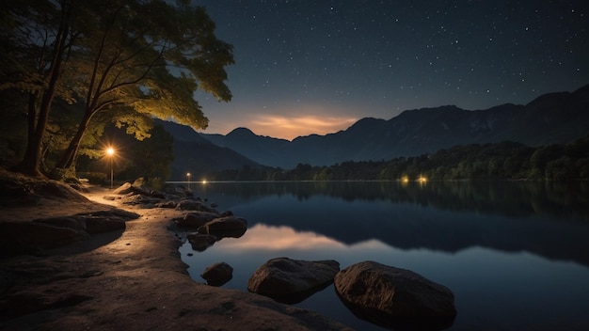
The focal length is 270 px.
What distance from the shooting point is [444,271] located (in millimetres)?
11242

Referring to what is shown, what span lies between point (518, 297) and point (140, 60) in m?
21.5

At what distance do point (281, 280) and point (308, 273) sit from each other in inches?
49.4

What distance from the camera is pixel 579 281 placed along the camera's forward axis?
31.1 feet

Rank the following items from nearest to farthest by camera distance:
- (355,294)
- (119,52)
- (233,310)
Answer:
(233,310) → (355,294) → (119,52)

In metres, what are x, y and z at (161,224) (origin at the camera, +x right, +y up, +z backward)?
(-7.19, -3.17, -14.60)

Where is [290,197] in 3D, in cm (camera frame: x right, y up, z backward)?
(-88, -677, -5638)

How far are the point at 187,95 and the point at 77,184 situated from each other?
1614 centimetres

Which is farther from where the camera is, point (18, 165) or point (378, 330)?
point (18, 165)

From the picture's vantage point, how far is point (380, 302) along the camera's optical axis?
22.7 feet

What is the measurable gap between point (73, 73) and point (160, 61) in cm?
548

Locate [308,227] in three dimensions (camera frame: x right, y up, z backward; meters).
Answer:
(1.15, -5.17, -22.70)

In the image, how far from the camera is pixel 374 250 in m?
15.1

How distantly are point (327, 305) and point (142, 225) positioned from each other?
10662 mm

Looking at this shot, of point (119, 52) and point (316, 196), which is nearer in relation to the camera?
point (119, 52)

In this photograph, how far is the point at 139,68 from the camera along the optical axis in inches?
715

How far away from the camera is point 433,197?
49469 mm

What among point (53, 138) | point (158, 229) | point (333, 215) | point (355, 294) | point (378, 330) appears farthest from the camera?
point (333, 215)

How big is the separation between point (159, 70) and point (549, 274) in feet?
75.3

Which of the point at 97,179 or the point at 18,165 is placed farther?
the point at 97,179

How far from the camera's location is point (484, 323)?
6711mm

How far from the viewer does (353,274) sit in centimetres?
800

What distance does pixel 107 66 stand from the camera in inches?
656
